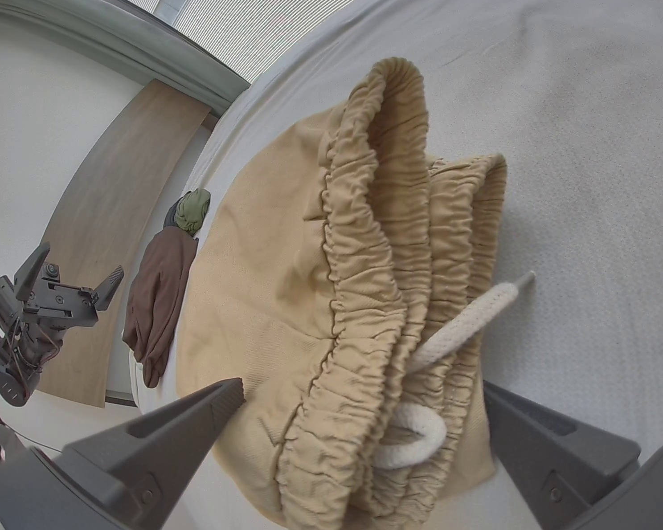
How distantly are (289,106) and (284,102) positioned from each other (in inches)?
1.67

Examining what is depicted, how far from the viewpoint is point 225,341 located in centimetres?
12.2

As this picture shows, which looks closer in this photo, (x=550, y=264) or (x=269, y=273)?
(x=550, y=264)

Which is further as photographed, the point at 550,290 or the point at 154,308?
the point at 154,308

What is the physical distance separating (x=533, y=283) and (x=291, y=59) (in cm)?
84.5

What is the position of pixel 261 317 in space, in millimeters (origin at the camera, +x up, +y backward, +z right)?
(-26, -113, -35)

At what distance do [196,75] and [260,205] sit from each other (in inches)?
52.55

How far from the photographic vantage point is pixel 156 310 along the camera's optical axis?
0.391 metres

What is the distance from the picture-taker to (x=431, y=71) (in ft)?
0.448

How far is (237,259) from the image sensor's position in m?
0.163

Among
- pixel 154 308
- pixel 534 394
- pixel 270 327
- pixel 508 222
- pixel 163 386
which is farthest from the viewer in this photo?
pixel 154 308

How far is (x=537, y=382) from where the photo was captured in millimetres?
55

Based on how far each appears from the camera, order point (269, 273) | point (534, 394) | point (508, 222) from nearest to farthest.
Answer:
point (534, 394) → point (508, 222) → point (269, 273)

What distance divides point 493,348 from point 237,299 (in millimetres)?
133

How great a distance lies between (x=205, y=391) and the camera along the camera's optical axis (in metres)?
0.073

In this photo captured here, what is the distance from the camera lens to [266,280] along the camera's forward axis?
130 millimetres

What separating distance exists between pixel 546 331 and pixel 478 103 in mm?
125

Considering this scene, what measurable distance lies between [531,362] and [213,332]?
0.161m

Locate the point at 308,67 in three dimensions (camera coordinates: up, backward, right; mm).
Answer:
(369, -353, -48)

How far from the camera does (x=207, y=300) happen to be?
0.509 ft

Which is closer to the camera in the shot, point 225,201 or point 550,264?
point 550,264

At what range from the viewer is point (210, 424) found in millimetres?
67

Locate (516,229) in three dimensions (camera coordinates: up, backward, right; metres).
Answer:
(0.014, -0.075, 0.073)
